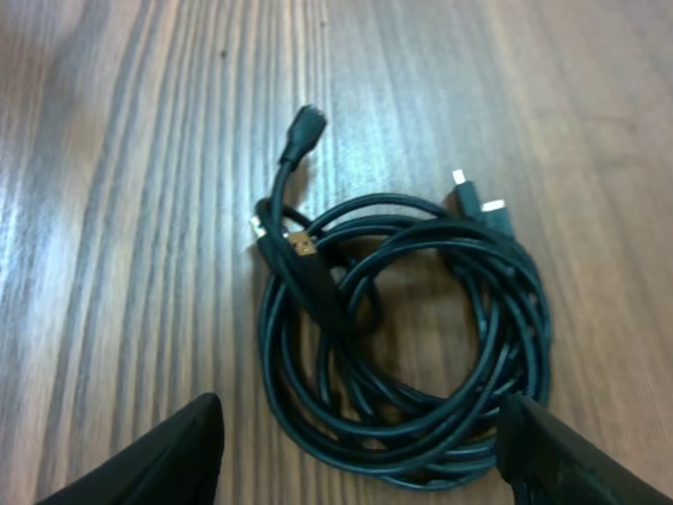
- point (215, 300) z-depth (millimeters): 209
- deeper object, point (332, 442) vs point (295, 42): point (295, 42)
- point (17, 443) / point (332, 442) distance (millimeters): 117
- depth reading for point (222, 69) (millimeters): 264
